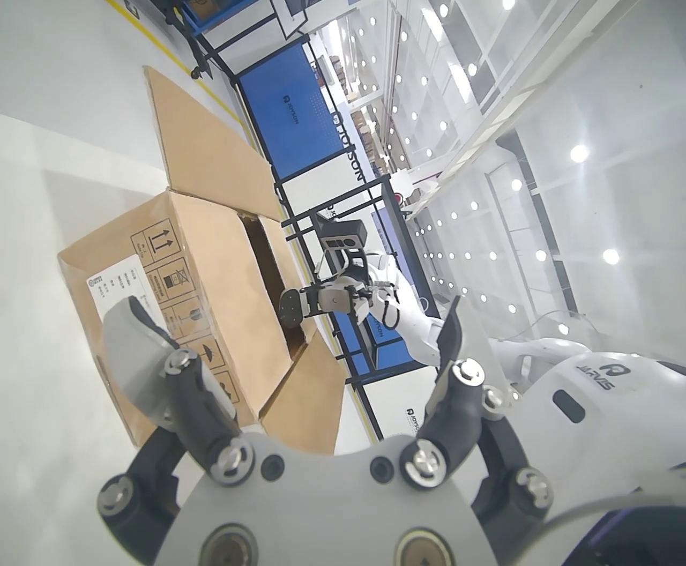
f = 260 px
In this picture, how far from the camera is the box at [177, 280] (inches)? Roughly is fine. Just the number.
9

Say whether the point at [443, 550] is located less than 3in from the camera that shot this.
yes

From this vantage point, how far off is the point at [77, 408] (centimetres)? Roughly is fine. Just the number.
22

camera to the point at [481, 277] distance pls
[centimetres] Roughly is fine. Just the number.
651

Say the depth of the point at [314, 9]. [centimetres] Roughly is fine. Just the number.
250

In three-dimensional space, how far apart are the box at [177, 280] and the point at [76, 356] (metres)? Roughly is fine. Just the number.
0.13

